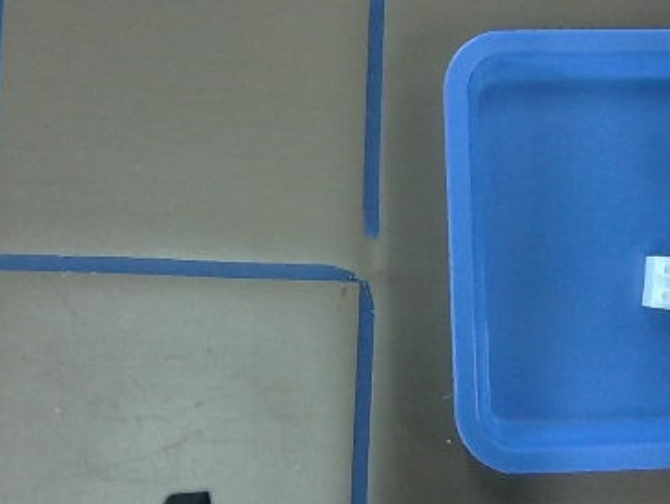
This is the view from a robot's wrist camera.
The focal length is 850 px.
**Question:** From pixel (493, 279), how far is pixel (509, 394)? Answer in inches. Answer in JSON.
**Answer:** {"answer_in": 2.9}

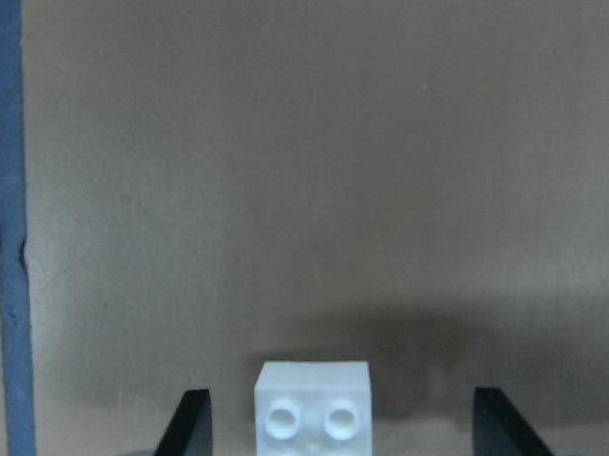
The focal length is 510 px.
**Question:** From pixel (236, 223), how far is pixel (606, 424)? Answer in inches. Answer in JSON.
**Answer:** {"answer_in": 5.1}

